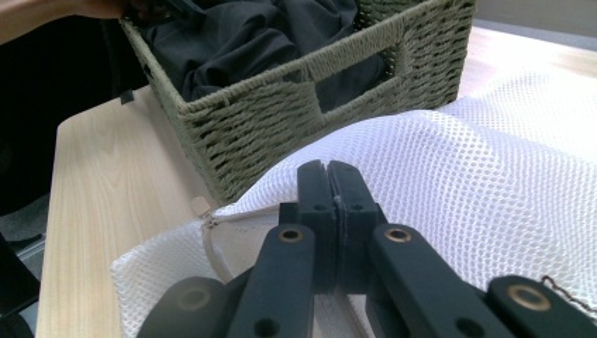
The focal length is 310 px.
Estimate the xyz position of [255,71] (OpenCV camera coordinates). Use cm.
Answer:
(-4.1, -9.4, 29.4)

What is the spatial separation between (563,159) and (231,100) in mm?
225

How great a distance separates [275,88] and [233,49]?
0.424 ft

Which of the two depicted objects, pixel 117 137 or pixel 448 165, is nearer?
pixel 448 165

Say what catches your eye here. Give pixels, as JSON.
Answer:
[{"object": "white mesh bag", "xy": [493, 175]}]

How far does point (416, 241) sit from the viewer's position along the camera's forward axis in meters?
0.070

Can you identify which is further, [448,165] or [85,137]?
[85,137]

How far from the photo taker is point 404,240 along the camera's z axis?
0.071 meters

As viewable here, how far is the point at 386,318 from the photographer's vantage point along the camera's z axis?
67 millimetres

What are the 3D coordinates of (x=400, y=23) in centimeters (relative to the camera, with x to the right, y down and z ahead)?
(7.5, -10.7, 22.3)

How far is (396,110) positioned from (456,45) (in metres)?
0.079

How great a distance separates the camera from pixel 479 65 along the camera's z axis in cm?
35.6

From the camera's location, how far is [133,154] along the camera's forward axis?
0.372 metres

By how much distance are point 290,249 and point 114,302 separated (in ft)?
0.756

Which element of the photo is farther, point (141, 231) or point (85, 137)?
point (85, 137)

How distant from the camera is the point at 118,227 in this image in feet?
0.942

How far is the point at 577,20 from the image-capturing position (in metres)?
1.048

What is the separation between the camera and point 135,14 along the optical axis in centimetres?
37.4
